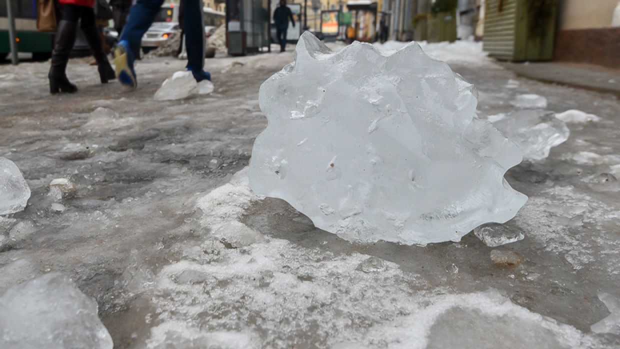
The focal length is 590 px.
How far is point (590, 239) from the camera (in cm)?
153.8
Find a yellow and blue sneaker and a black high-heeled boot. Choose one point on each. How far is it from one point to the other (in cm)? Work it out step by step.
Yellow and blue sneaker: pixel (124, 65), depth ≈ 315.5 cm
Black high-heeled boot: pixel (62, 57), depth ≈ 314.5 cm
Difference in the image plane ≈ 33.3 cm
Depth difference = 315.5 - 314.5 = 1.0 cm
Distance = sqrt(difference in the image plane^2 + depth difference^2) = sqrt(33.3^2 + 1.0^2) = 33.3 cm
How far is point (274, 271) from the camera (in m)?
1.45
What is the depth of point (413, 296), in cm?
139.4
